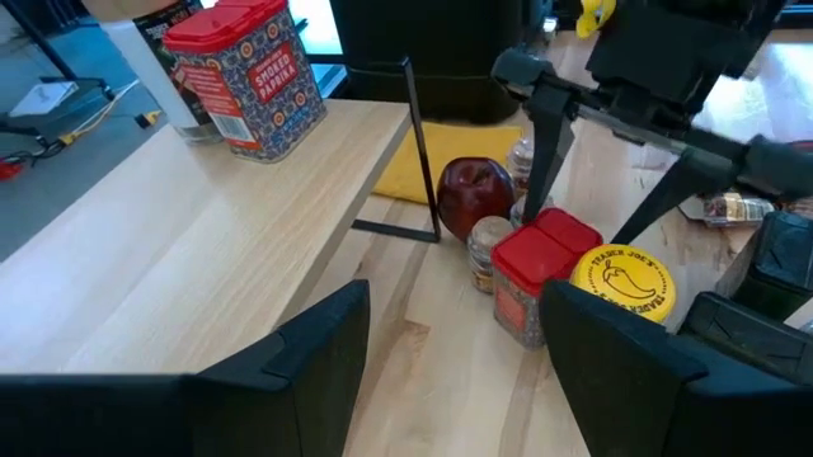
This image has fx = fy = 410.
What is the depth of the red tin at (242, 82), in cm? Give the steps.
Physical span ~ 6.7 cm
Edges: (200, 98), (306, 60)
Apparent span = sqrt((306 - 200)**2 + (98 - 60)**2) = 113 px
Depth = focal length * physical span / apparent span = 410 * 6.7 / 113 = 24.3 cm
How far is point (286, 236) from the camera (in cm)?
21.7
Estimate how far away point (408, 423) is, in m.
0.284
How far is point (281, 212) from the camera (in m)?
0.231
